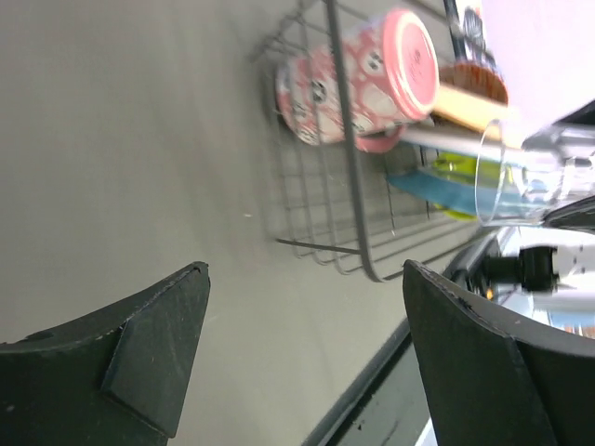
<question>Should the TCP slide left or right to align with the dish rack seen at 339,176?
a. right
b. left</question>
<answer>a.</answer>
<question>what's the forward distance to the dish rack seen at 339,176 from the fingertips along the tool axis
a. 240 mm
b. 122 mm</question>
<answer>a.</answer>
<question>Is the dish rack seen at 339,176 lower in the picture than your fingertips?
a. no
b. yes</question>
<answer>a.</answer>
